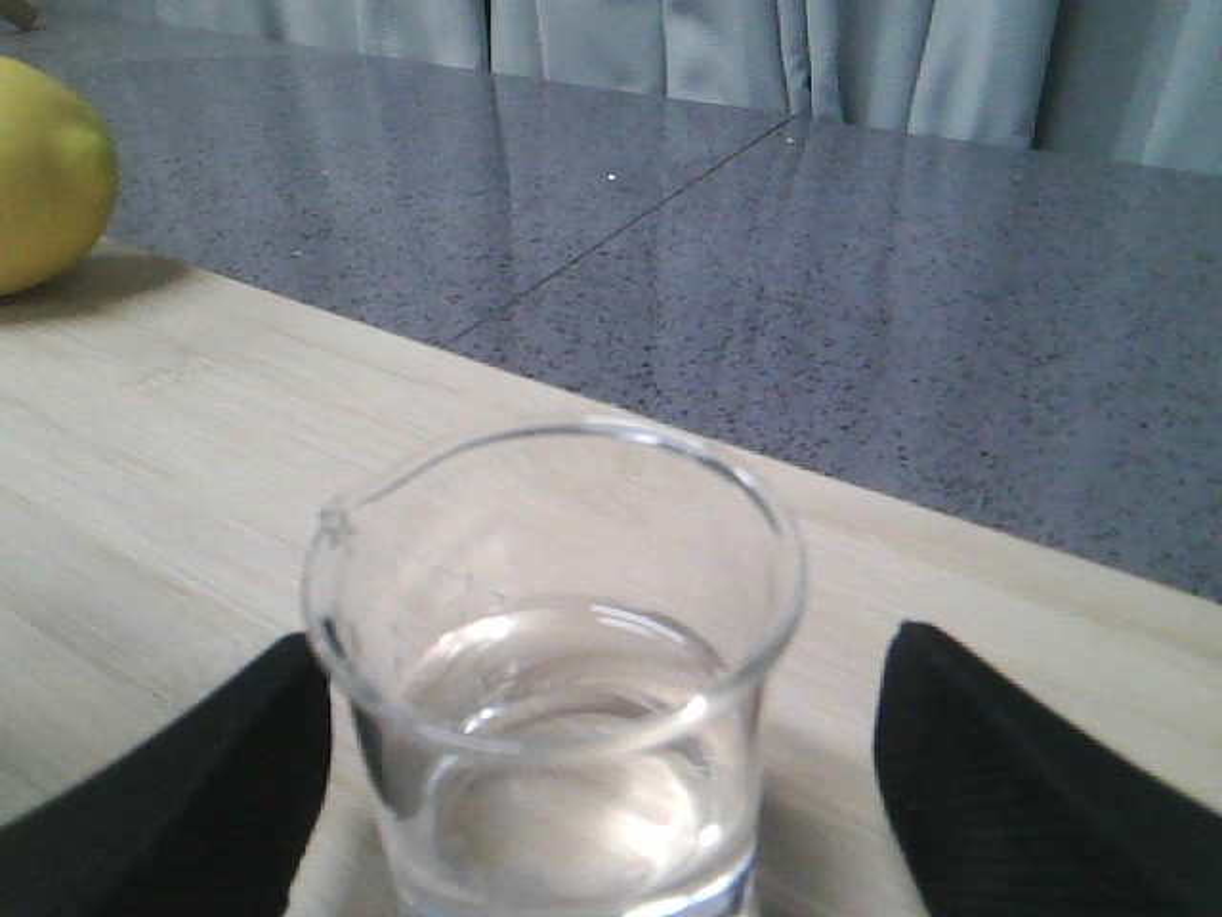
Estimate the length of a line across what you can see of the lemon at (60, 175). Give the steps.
Physical size ≈ 5.1 cm
Edges: (60, 83), (60, 274)
Size in the image = 274 - 83 = 191 px
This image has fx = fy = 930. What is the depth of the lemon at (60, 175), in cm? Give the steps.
Distance = focal length * physical size / size in the image = 930 * 5.1 / 191 = 24.8 cm
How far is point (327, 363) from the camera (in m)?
0.242
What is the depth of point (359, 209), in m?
0.390
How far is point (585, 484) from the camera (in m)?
0.108
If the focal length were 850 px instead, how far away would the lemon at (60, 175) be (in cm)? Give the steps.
Distance = focal length * physical size / size in the image = 850 * 5.1 / 191 = 22.7 cm
